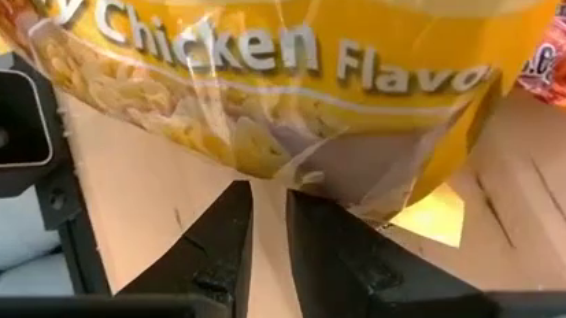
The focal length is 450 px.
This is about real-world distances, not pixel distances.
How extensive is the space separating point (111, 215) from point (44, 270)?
1.686 feet

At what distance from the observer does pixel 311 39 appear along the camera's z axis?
6.9 cm

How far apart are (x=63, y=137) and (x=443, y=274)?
0.524ft

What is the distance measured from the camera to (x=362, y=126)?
80 millimetres

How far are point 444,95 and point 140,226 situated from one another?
123 millimetres

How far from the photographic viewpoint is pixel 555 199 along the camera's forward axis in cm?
10.7

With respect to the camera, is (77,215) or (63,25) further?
(77,215)

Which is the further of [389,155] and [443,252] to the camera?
[443,252]

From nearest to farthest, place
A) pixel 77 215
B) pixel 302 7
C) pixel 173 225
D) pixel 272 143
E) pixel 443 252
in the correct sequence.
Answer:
1. pixel 302 7
2. pixel 272 143
3. pixel 443 252
4. pixel 173 225
5. pixel 77 215

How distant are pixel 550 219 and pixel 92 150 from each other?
15.2 cm

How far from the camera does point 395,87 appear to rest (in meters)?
0.072

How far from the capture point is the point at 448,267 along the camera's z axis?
11.7cm

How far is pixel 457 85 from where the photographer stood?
71mm

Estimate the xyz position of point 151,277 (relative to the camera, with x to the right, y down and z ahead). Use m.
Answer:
(-0.018, 0.017, 0.062)

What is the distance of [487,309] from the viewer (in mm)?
42

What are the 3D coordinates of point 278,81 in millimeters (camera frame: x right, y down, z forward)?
(-1, -13, 77)

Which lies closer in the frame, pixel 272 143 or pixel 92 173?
pixel 272 143

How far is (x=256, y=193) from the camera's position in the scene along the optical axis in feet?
0.458

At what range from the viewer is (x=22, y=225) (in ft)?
1.932

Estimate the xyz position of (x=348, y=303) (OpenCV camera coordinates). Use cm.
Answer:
(1.0, 2.2, 7.2)

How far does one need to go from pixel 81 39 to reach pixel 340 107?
5.0 centimetres

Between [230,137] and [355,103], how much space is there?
0.091 feet

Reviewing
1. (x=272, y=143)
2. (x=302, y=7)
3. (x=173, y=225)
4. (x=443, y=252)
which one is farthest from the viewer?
(x=173, y=225)
